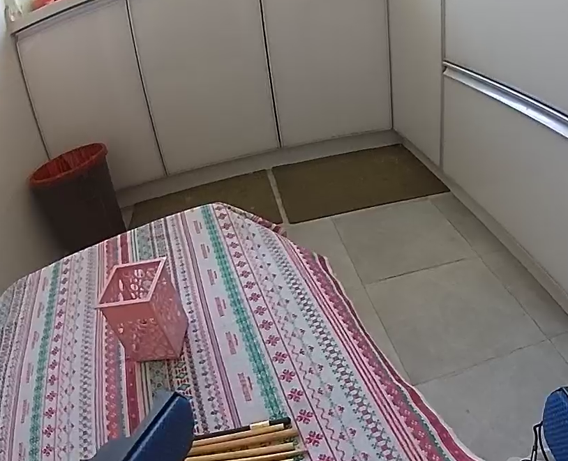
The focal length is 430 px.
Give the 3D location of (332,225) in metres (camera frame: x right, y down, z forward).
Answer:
(0.130, -0.013, 1.156)

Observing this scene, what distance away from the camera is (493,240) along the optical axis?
982mm

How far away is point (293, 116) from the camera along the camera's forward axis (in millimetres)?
1406

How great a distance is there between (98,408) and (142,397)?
0.202 ft

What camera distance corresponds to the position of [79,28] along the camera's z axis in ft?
3.686

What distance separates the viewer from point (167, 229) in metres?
0.744

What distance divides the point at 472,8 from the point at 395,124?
662 mm

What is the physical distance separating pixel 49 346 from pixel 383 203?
3.089 feet

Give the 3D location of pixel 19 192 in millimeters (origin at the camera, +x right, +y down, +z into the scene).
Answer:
(-785, -131, 1091)

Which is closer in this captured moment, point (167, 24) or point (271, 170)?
point (167, 24)

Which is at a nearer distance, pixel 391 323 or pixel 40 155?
pixel 391 323

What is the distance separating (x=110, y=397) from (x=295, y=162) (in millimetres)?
1160

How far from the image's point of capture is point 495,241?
98.0 centimetres

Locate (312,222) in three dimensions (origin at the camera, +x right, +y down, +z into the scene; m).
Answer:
(0.079, -0.021, 1.186)

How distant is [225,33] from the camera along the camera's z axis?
122.1 centimetres

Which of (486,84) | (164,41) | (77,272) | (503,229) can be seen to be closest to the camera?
(77,272)

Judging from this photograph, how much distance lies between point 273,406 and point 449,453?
0.598 ft

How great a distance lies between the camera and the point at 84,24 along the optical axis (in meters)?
1.118

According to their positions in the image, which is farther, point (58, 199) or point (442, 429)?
point (58, 199)

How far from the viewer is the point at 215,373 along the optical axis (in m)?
0.468

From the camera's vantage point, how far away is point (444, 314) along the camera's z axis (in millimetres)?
812

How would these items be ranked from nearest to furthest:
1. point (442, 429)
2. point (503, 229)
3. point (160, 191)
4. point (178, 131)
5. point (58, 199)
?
point (442, 429) → point (503, 229) → point (58, 199) → point (178, 131) → point (160, 191)

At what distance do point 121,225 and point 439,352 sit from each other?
3.330ft
